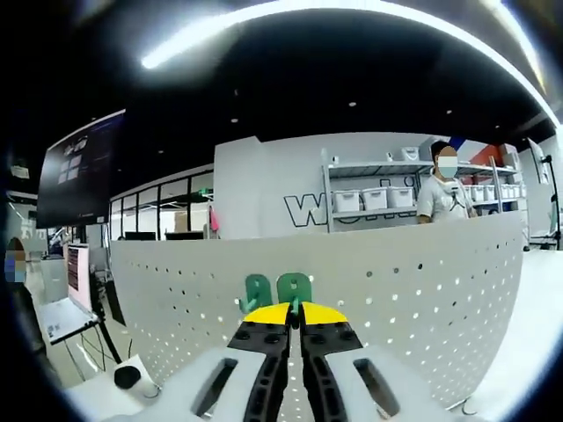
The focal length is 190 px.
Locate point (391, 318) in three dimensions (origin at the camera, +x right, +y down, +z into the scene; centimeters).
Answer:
(9.3, 9.7, 14.0)

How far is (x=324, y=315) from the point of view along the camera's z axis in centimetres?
9.0

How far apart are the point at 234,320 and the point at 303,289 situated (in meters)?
0.10

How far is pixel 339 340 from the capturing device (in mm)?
63

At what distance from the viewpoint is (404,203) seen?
199.0 cm

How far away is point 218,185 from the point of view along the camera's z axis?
9.132 feet

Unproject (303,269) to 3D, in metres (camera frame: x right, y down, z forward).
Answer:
(0.009, 0.046, 0.158)

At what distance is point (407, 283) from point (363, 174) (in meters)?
2.55

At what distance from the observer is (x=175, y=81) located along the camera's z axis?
1.41m

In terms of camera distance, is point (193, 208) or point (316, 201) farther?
point (193, 208)

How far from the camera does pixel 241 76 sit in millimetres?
1640

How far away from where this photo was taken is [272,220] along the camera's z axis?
272.6cm

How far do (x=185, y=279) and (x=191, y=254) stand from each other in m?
0.03

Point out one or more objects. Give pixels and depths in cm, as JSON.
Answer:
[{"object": "mounted hook", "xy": [258, 293], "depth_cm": 16.4}, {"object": "green hook", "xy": [294, 287], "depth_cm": 12.8}]

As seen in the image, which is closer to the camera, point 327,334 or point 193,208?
point 327,334

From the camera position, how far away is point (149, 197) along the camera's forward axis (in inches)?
150.94

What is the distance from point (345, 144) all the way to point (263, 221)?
5.624 ft

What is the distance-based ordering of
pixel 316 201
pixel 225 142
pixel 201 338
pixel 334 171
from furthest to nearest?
pixel 225 142 > pixel 316 201 > pixel 334 171 > pixel 201 338
